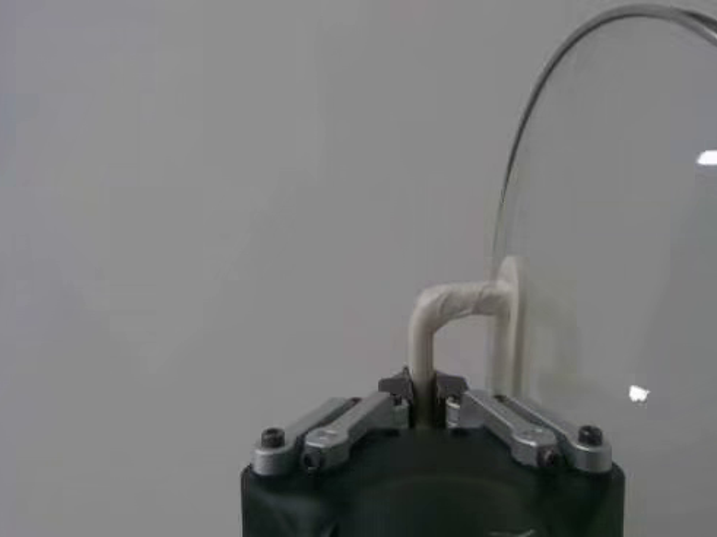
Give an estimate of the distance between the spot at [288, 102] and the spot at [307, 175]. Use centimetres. 7.0
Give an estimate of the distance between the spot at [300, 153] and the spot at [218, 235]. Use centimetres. 11.1
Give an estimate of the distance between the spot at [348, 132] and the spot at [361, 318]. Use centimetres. 16.9
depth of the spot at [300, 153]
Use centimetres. 44.7
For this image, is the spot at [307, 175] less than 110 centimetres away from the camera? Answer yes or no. Yes.
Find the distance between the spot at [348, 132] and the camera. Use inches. 17.2
